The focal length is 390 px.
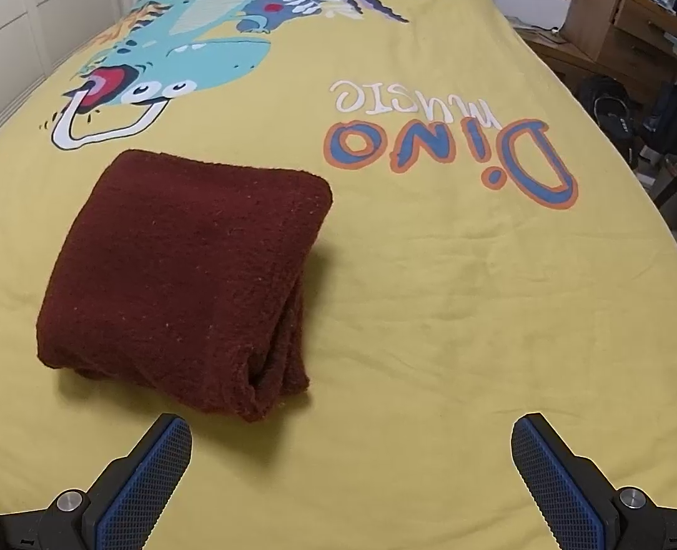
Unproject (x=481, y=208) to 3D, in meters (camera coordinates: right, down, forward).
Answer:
(0.162, -0.078, 0.416)

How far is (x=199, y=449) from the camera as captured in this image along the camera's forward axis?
10.53 inches

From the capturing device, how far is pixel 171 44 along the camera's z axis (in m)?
0.786

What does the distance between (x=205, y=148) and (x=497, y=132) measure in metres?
0.431

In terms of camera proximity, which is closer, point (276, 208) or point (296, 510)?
point (296, 510)

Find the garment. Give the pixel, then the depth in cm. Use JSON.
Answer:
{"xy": [188, 276], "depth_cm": 27.6}

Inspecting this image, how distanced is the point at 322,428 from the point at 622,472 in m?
0.275

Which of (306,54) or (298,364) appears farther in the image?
(306,54)

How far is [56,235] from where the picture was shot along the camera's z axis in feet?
1.299

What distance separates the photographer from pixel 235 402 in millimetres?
216

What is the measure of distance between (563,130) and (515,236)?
1.174ft

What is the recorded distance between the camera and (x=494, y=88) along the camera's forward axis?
652mm

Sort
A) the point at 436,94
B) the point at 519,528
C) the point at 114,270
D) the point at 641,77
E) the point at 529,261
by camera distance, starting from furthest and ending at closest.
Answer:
the point at 641,77
the point at 436,94
the point at 529,261
the point at 114,270
the point at 519,528

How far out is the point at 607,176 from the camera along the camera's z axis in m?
0.504

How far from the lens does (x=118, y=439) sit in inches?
10.54

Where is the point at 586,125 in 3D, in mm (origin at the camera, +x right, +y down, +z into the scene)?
(494, -315, 621)

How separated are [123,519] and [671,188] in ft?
4.488

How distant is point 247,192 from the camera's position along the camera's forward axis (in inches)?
12.55
